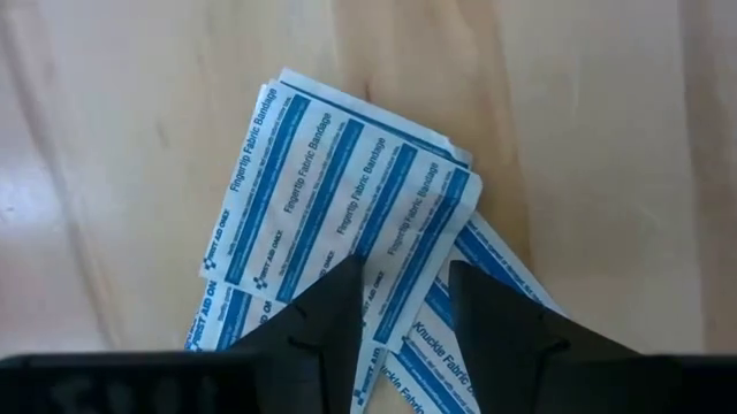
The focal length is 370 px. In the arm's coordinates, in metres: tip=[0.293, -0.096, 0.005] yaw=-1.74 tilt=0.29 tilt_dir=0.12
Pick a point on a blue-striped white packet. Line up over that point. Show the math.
Blue-striped white packet: pixel (343, 189)
Where the gripper would land: (406, 275)
Gap right in the image: about -0.017 m
Gap up in the image: about 0.026 m
Image right, in the arm's axes = (cos(yaw), sin(yaw)) = (cos(-1.74), sin(-1.74)) = (-0.168, -0.986)
Image up, in the arm's axes = (-sin(yaw), cos(yaw)) = (0.986, -0.168)
Move = gap right * image right + gap up * image up = -0.017 * (-0.168, -0.986) + 0.026 * (0.986, -0.168) = (0.028, 0.012) m
Target = tip + move = (0.293, -0.096) + (0.028, 0.012) = (0.321, -0.084) m
Length of the move = sqrt(0.028^2 + 0.012^2) = 0.030 m
Lined up already (within 0.02 m)? 0.030 >= 0.02, so no
